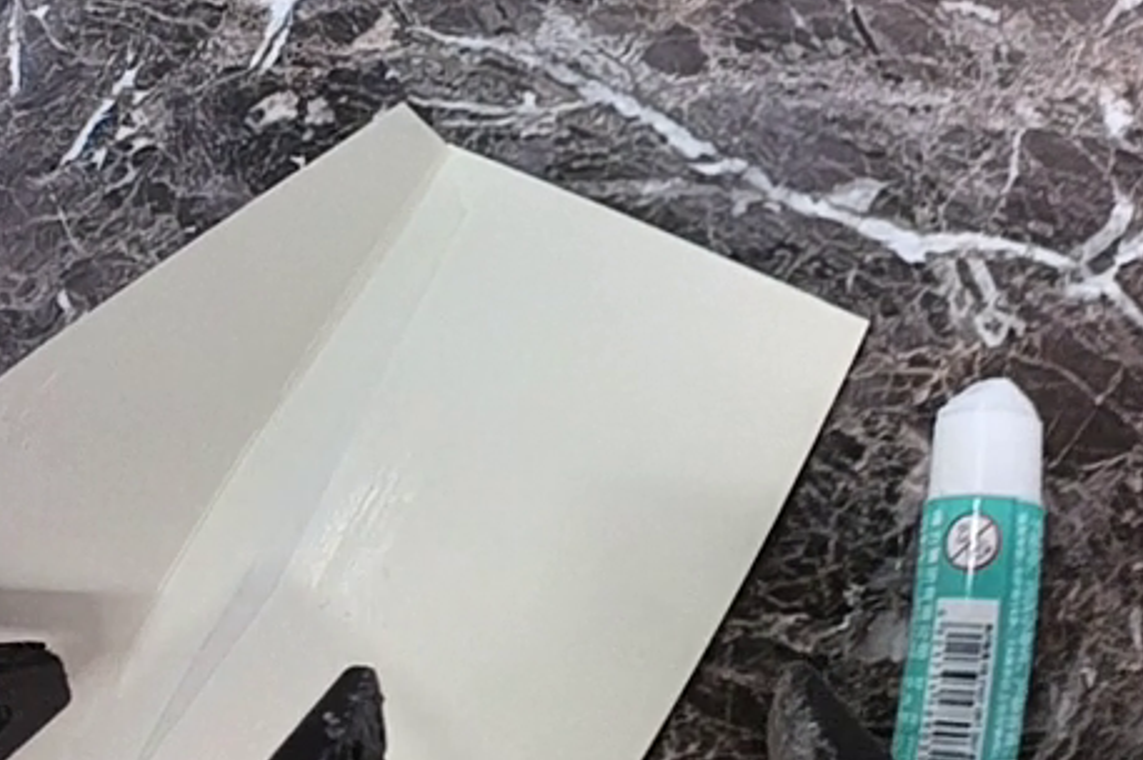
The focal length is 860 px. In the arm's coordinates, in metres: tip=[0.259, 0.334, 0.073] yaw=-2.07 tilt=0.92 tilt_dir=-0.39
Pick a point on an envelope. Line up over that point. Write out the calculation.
Envelope: pixel (438, 426)
Going straight down, the gripper lands at: (630, 692)
Offset right in the picture ≈ -0.040 m
Offset up in the picture ≈ 0.056 m
Picture right, in the arm's axes = (cos(yaw), sin(yaw)) = (cos(-2.07), sin(-2.07)) = (-0.479, -0.878)
Picture up, in the arm's axes = (-sin(yaw), cos(yaw)) = (0.878, -0.479)
Move = offset right × picture right + offset up × picture up = -0.040 × (-0.479, -0.878) + 0.056 × (0.878, -0.479) = (0.068, 0.008) m
New position = tip + move = (0.259, 0.334) + (0.068, 0.008) = (0.327, 0.342) m
Distance to move = √(0.068² + 0.008²) = 0.068 m
Lined up to begin with (within 0.02 m)? 0.068 ≥ 0.02, so no
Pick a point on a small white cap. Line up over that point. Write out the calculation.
Small white cap: pixel (989, 426)
Going straight down, the gripper lands at: (630, 692)
Offset right in the picture ≈ 0.068 m
Offset up in the picture ≈ 0.042 m
Picture right, in the arm's axes = (cos(yaw), sin(yaw)) = (cos(-2.07), sin(-2.07)) = (-0.479, -0.878)
Picture up, in the arm's axes = (-sin(yaw), cos(yaw)) = (0.878, -0.479)
Move = offset right × picture right + offset up × picture up = 0.068 × (-0.479, -0.878) + 0.042 × (0.878, -0.479) = (0.004, -0.080) m
New position = tip + move = (0.259, 0.334) + (0.004, -0.080) = (0.263, 0.254) m
Distance to move = √(0.004² + (-0.080)²) = 0.080 m
Lined up to begin with (within 0.02 m)? 0.080 ≥ 0.02, so no
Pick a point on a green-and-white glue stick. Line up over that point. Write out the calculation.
Green-and-white glue stick: pixel (979, 568)
Going straight down, the gripper lands at: (630, 692)
Offset right in the picture ≈ 0.062 m
Offset up in the picture ≈ 0.017 m
Picture right, in the arm's axes = (cos(yaw), sin(yaw)) = (cos(-2.07), sin(-2.07)) = (-0.479, -0.878)
Picture up, in the arm's axes = (-sin(yaw), cos(yaw)) = (0.878, -0.479)
Move = offset right × picture right + offset up × picture up = 0.062 × (-0.479, -0.878) + 0.017 × (0.878, -0.479) = (-0.015, -0.063) m
New position = tip + move = (0.259, 0.334) + (-0.015, -0.063) = (0.244, 0.271) m
Distance to move = √((-0.015)² + (-0.063)²) = 0.065 m
Lined up to begin with (within 0.02 m)? 0.065 ≥ 0.02, so no
